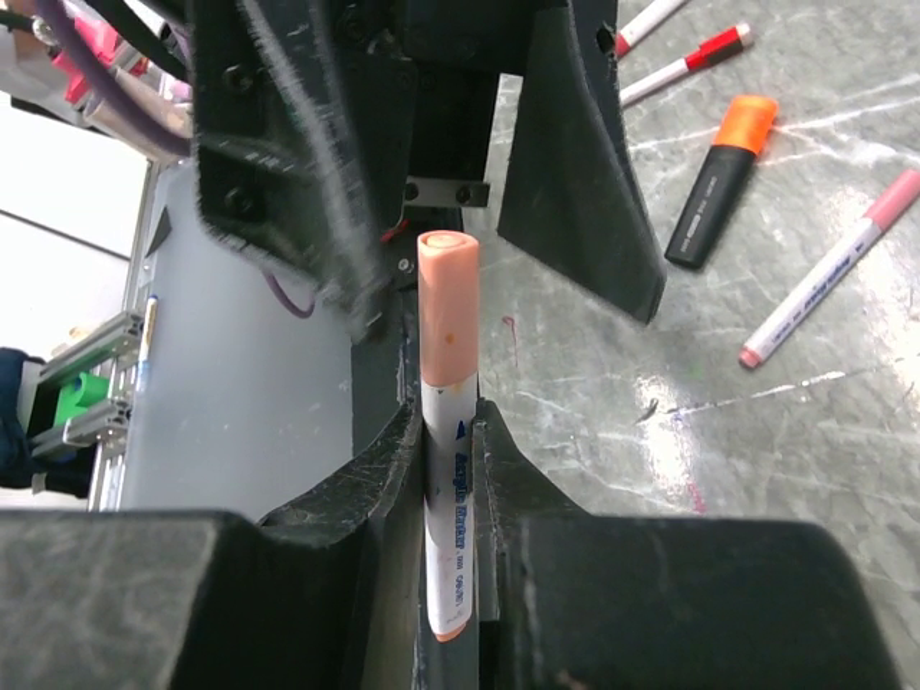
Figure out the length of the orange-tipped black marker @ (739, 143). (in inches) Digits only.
4.2
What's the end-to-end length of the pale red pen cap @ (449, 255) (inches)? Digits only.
1.3
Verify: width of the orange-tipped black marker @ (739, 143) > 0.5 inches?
yes
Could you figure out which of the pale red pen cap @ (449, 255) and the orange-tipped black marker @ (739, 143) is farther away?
orange-tipped black marker
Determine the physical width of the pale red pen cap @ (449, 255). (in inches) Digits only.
0.5
